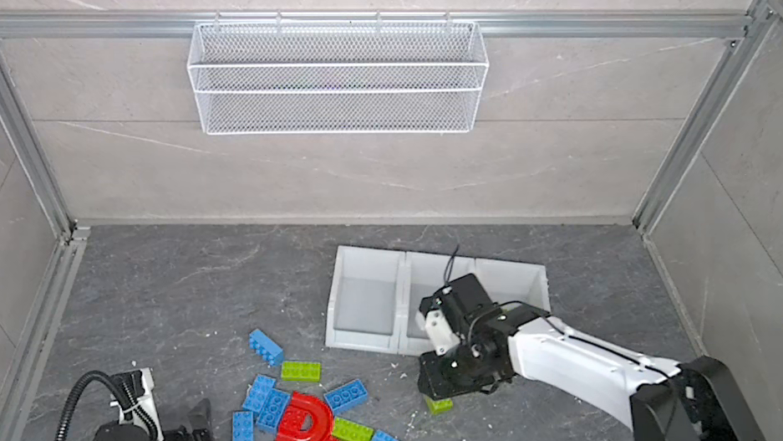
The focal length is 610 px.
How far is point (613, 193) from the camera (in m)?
1.225
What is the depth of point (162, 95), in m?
1.033
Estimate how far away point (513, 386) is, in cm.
100.1
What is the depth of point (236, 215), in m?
1.260
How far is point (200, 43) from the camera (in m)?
0.934
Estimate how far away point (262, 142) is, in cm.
112.4
